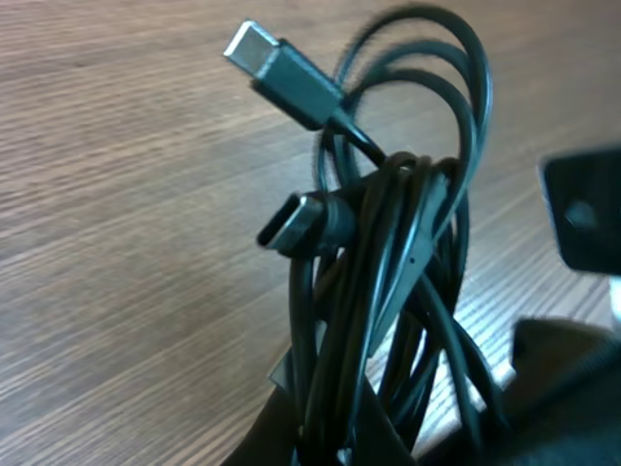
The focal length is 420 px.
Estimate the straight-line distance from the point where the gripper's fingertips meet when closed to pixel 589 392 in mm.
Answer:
65

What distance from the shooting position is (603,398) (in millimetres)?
96

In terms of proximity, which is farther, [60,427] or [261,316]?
[261,316]

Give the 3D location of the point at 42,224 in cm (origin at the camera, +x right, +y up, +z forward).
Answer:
(-11.3, 0.4, 18.0)

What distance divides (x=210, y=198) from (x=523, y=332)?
6.10 inches

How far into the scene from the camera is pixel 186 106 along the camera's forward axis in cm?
21.5

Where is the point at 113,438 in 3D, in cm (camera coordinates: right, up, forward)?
(-8.6, -9.0, 18.5)

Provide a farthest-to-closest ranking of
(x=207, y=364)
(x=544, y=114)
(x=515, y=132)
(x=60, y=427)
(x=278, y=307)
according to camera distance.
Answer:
(x=544, y=114) > (x=515, y=132) > (x=278, y=307) > (x=207, y=364) > (x=60, y=427)

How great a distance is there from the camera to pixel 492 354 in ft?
1.025

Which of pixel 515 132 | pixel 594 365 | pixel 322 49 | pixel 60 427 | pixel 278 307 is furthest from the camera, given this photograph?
pixel 515 132

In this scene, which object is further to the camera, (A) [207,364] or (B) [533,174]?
(B) [533,174]

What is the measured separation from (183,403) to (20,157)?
0.425 ft

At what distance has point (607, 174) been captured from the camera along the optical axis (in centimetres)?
11.6

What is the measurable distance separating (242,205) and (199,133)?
4.2cm

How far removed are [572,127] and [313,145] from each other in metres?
0.304

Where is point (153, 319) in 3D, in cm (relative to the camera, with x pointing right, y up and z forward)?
(-7.3, -4.0, 19.8)

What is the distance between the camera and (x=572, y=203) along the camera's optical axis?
0.127m

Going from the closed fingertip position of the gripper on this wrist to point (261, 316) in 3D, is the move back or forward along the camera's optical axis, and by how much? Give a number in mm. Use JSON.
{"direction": "forward", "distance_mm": 129}

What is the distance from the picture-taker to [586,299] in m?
0.389

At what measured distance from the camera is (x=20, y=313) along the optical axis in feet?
0.569

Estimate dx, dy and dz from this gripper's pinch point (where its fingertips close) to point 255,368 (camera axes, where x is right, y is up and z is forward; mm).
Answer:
(-32, -37, 125)

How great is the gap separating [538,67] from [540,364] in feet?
1.184

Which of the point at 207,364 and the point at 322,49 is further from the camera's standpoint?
the point at 322,49

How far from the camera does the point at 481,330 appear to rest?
30.9cm

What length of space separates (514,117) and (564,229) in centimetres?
26.2

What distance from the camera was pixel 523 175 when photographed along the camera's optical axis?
354 millimetres

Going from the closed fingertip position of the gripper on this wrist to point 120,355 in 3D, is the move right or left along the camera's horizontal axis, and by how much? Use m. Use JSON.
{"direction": "left", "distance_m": 0.088}
